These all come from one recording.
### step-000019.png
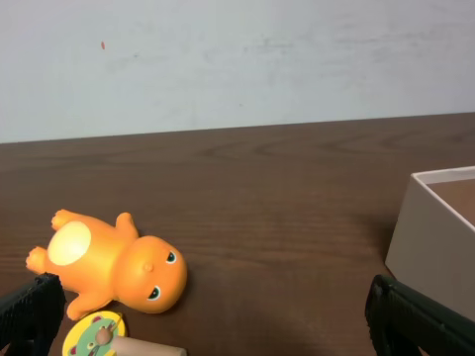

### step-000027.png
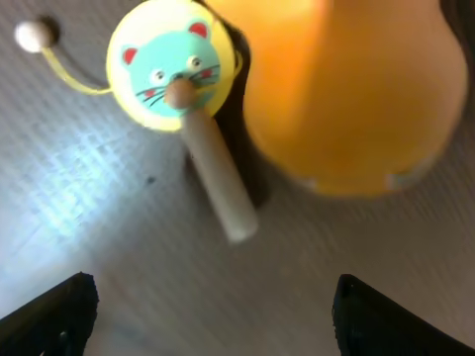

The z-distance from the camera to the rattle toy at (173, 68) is 12.2 centimeters.
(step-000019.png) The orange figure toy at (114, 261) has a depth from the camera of 25.8 centimeters.
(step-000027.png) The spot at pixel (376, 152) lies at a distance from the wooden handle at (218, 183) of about 6.6 centimeters.
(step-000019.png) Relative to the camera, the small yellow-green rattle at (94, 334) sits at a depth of 24.8 centimeters.
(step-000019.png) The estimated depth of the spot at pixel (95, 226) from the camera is 27.5 centimeters.
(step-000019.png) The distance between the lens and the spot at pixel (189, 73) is 55.5 centimeters.
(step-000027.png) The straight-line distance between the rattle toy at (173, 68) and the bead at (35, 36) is 5.5 centimeters.
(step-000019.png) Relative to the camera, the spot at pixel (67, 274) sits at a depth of 25.4 centimeters.
